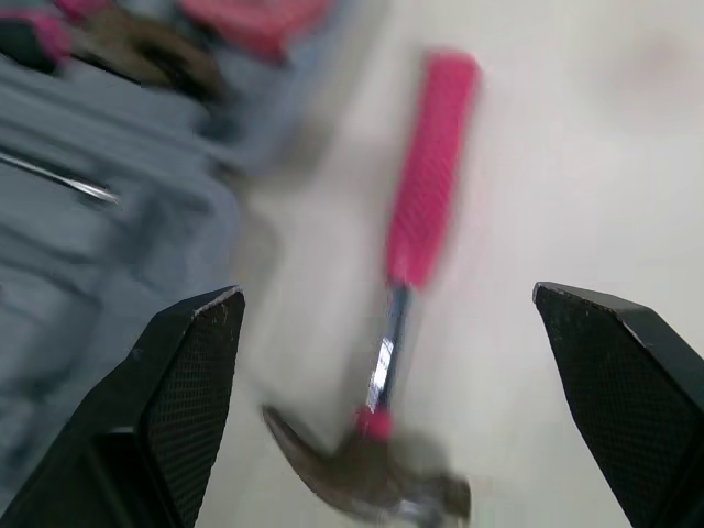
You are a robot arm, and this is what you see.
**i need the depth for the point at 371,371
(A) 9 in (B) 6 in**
B

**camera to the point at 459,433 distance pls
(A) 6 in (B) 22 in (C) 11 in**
A

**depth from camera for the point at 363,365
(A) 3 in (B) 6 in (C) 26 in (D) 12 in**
B

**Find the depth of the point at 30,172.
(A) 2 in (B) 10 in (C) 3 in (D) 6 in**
D

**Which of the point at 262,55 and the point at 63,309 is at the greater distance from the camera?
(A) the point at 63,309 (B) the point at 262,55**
B

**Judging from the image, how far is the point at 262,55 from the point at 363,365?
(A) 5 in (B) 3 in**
A

